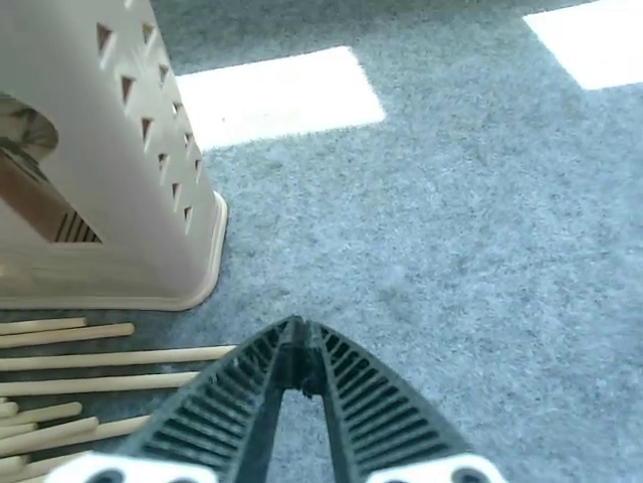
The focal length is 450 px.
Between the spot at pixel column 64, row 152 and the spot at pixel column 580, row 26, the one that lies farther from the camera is the spot at pixel column 580, row 26.
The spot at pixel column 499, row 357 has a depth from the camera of 206 millimeters.
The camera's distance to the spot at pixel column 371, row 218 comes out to 246 millimeters.
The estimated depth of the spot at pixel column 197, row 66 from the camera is 317 millimeters.
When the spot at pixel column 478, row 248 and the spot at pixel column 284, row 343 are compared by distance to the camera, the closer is the spot at pixel column 284, row 343.
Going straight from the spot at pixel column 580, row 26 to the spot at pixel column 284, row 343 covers 354 millimeters.
